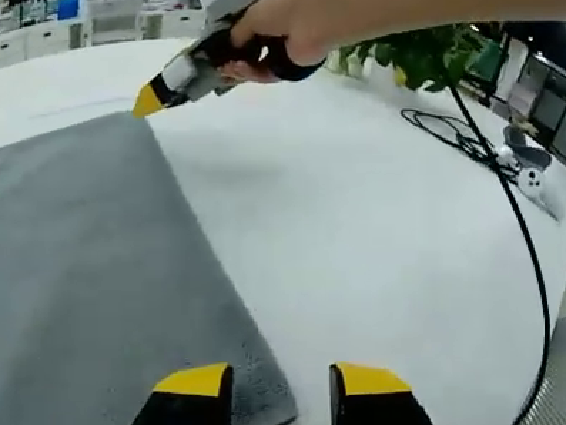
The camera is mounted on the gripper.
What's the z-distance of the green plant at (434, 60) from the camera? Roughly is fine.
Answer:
54 centimeters
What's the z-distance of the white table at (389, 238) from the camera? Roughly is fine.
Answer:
26 centimeters
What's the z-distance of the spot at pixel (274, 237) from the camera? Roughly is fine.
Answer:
23 centimeters
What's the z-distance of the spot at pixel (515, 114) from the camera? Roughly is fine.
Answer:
466 centimeters
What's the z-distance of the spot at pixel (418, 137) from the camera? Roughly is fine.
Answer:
51 centimeters
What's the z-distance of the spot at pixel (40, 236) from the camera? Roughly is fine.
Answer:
18 centimeters
